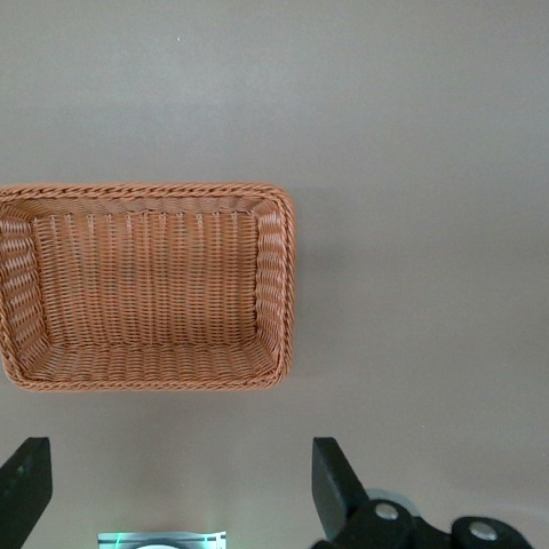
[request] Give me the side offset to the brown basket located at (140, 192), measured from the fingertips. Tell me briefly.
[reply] Roughly 66 mm to the left for the brown basket.
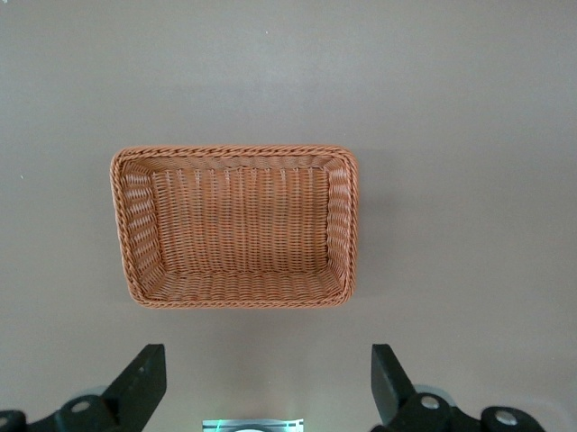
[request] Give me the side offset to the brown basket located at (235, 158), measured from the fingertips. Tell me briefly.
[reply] Roughly 69 mm to the left for the brown basket.
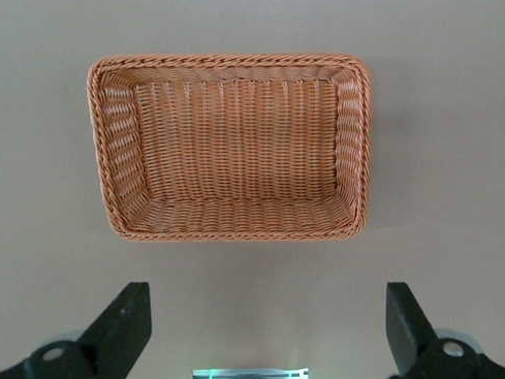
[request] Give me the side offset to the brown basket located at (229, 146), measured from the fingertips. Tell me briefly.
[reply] Roughly 81 mm to the left for the brown basket.
